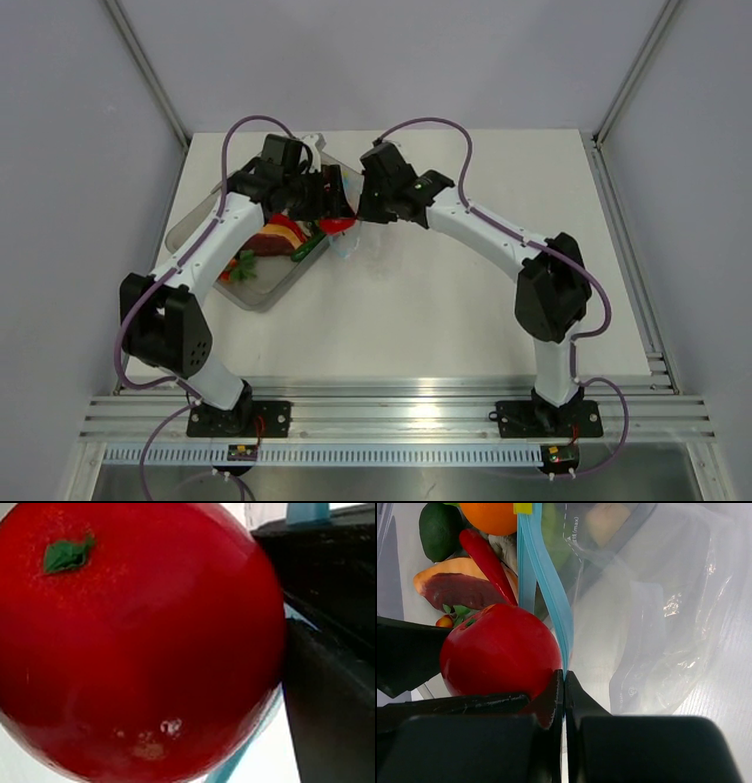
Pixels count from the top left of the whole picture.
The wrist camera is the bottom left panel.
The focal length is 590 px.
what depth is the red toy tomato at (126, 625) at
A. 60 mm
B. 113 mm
B
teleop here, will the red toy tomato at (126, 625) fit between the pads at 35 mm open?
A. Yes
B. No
B
